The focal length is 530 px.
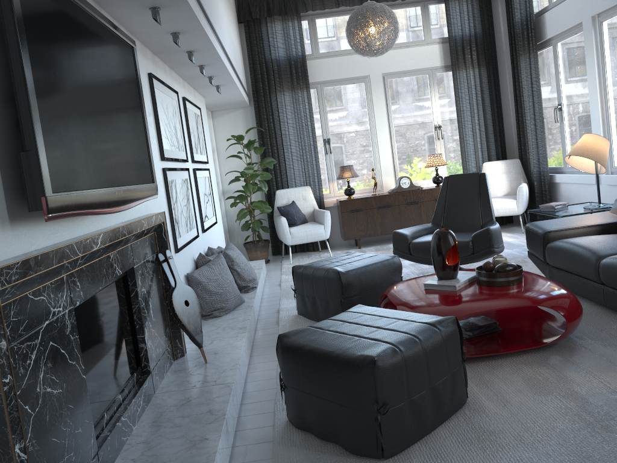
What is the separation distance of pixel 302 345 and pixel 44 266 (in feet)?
3.43

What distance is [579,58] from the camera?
210 inches

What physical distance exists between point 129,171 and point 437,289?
1.70 metres

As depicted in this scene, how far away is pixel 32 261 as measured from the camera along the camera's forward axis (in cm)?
134

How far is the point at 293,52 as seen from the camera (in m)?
6.53

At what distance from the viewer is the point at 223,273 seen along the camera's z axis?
3.68 m

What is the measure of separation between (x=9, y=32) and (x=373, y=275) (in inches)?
103

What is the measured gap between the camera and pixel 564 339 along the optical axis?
2.71 metres

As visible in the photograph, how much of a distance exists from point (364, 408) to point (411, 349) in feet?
0.89

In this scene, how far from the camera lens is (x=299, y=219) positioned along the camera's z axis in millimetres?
6150

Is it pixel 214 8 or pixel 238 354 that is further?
pixel 214 8

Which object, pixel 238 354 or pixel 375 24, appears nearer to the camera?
pixel 238 354

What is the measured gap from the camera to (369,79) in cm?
669

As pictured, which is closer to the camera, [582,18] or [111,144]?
[111,144]

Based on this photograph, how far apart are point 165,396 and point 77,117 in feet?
4.18

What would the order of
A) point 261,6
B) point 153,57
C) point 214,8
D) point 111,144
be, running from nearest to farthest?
point 111,144 < point 153,57 < point 214,8 < point 261,6

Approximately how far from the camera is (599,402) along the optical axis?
80.7 inches

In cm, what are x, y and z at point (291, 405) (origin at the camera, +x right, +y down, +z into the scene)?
(-7, 79, 217)

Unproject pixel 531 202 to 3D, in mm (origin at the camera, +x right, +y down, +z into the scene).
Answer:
(2709, -88, 6496)

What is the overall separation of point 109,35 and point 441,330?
1.74 m

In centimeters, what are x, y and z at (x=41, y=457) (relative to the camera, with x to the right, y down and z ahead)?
(-67, 62, 134)

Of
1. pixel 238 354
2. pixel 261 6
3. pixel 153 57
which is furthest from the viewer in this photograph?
pixel 261 6

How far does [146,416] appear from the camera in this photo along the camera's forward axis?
2.12 metres
